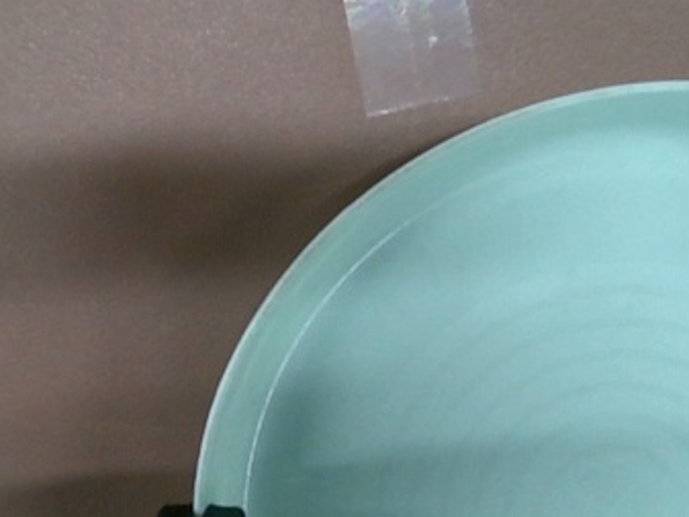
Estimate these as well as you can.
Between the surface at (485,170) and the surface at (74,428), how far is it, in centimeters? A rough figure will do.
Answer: Close to 10cm.
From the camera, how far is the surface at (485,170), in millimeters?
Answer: 161mm, roughly.
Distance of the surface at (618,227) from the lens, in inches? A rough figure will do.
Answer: Around 7in.
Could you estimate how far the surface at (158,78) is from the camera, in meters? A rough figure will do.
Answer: Approximately 0.16m.
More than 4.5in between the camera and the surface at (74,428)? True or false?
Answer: True.
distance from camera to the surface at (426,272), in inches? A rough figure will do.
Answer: Its depth is about 7in.
